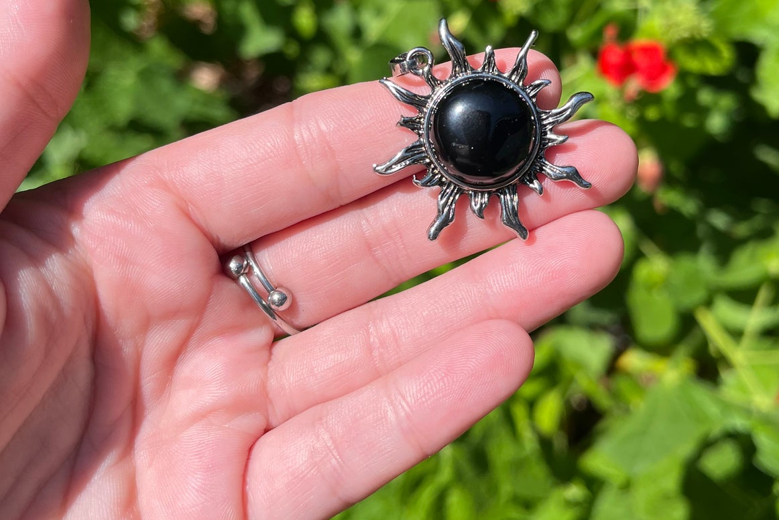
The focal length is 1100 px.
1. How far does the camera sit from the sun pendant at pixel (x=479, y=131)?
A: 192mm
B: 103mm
A
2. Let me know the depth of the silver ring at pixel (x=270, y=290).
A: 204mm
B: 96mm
A
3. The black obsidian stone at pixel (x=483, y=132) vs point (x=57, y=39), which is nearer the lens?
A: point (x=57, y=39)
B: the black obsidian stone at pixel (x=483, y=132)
A
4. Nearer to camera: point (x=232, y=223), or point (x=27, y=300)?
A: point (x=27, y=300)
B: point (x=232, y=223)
A
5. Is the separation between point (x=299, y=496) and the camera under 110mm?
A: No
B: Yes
A
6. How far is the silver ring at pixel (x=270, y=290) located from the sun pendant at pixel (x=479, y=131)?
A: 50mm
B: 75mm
A
